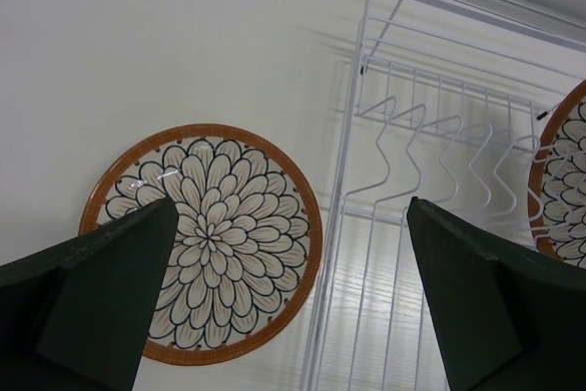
If the camera were level and pointing due north, would the rack seen at (449, 103) be toward the east or west?
=> east
Facing the lens head-on, would the rack seen at (449, 103) be off to your left or right?
=> left
